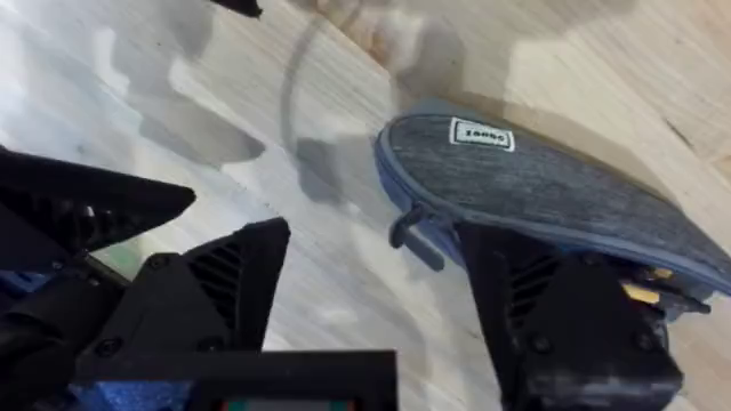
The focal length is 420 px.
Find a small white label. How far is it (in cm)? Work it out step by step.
Position in the image: (468, 131)
Edges: (450, 130), (513, 139)
Span in the image = √((513 - 450)² + (139 - 130)²) = 64 px
Real span ≈ 3.7 cm
Distance = focal length · real span / span in the image = 420 · 3.7 / 64 = 24.3 cm
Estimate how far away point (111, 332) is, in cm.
11.3
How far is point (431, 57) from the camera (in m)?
0.272
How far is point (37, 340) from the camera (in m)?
0.289
